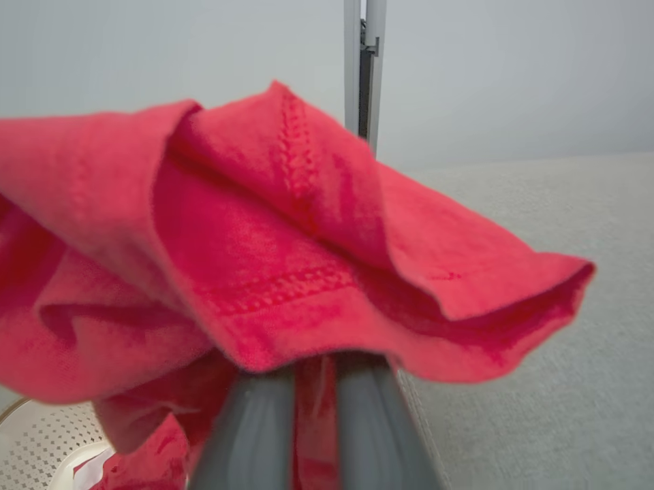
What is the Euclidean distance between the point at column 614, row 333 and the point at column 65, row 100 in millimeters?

855 mm

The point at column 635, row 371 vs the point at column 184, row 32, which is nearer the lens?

the point at column 635, row 371

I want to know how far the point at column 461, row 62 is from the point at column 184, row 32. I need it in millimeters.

538 mm

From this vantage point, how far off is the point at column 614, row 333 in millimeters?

233 mm

